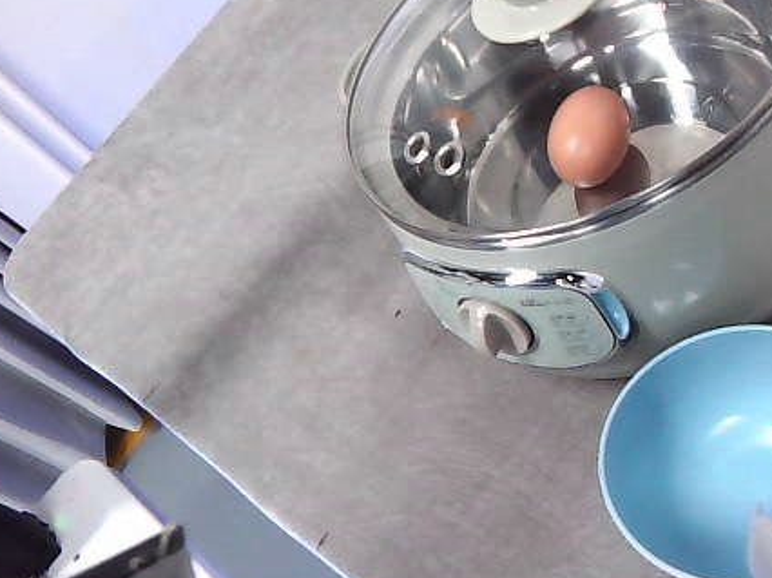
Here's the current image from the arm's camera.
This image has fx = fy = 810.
Must the jaws be moved left so they line up with the plate at (x=751, y=453)?
A) Yes
B) No
=> B
How far must the end effector move forward until its tips are level with the plate at (x=751, y=453)?
A) 9.3 in
B) 6.5 in
=> A
